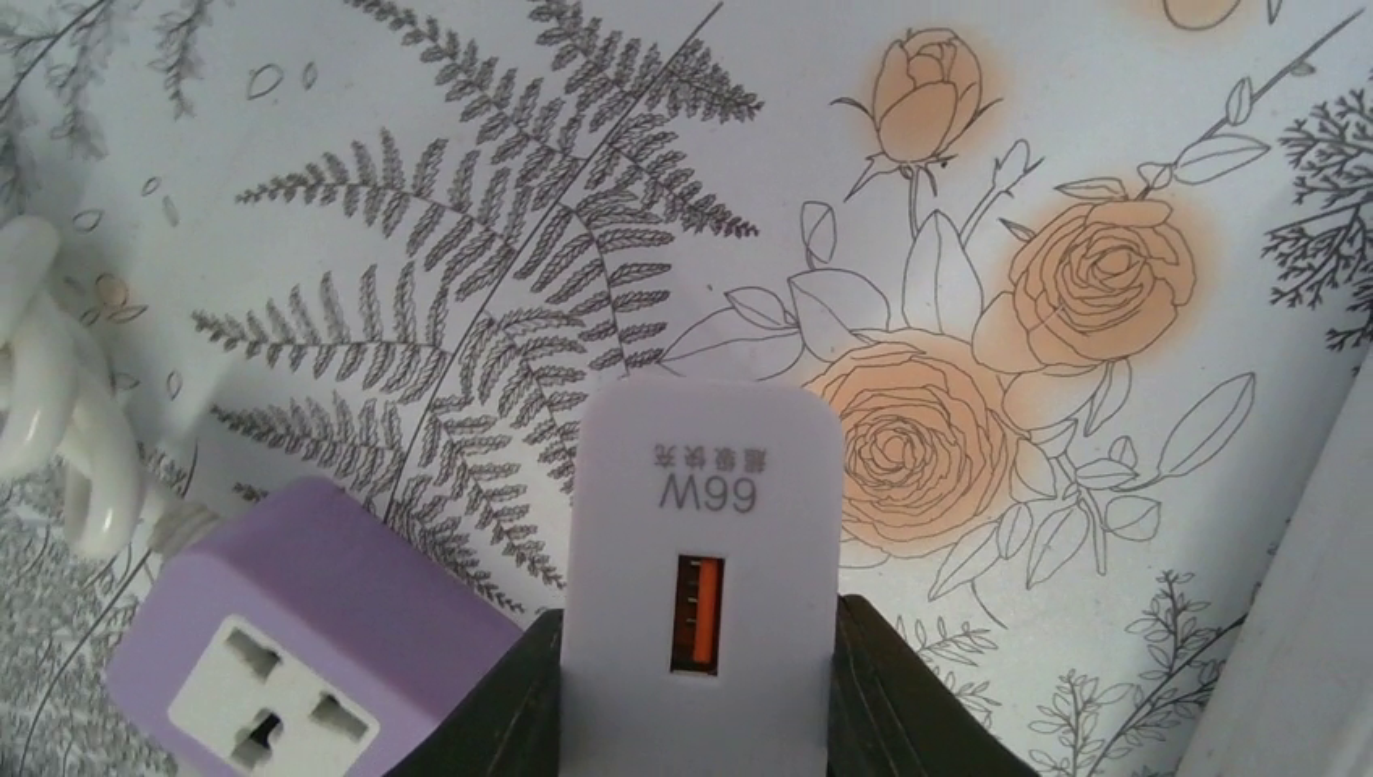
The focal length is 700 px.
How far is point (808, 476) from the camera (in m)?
0.080
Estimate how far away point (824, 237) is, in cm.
11.4
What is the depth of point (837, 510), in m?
0.080
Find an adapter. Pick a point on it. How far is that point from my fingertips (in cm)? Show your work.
Where the fingertips would meet: at (703, 641), depth ≈ 9.5 cm
Adapter: at (703, 557), depth ≈ 8.0 cm
Ahead = object depth - fingertip depth = 8.0 - 9.5 = -1.5 cm
Right of the fingertips ≈ 0.0 cm
Down from the fingertips ≈ -1.5 cm
Total distance = √(ahead² + right² + down²) = √((-1.5)² + 0.0² + (-1.5)²) = 2.1 cm
